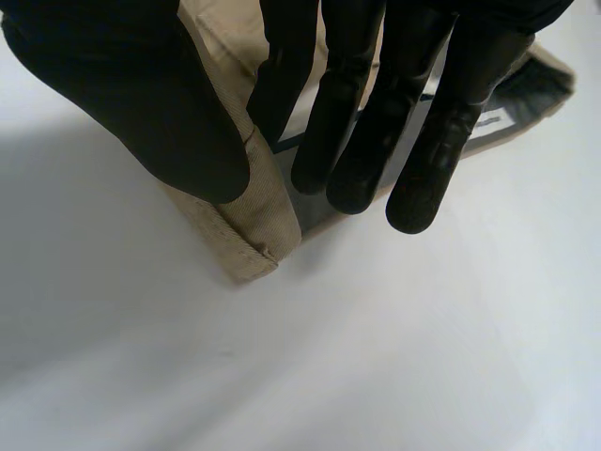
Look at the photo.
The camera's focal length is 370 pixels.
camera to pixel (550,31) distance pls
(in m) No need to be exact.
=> 0.42 m.
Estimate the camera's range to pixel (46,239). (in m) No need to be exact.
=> 0.13 m.
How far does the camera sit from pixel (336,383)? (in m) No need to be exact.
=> 0.17 m.
